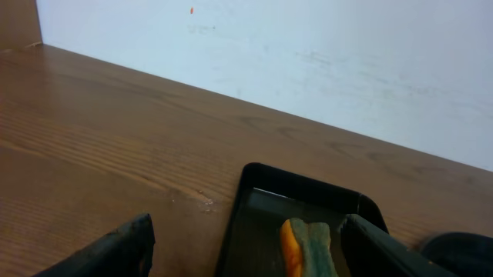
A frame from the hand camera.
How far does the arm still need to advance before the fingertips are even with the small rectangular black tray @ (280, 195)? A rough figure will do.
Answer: Close to 21 cm.
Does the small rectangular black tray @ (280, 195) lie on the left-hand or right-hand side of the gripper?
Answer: Hmm, right.
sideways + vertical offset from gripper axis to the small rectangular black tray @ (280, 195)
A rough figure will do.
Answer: You'd move 4 cm to the right and 15 cm down.
